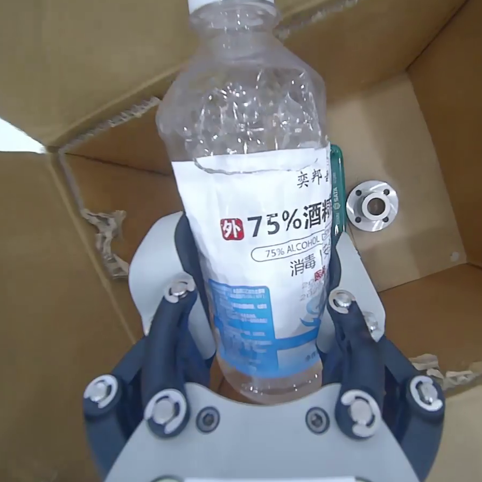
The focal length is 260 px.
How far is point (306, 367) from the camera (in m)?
0.121
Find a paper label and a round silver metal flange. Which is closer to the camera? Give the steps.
Paper label: at (259, 212), depth ≈ 8.8 cm
Round silver metal flange: at (371, 203), depth ≈ 28.1 cm
Depths: 8.8 < 28.1
Closer: paper label
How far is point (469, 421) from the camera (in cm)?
14.9
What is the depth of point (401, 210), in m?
0.289
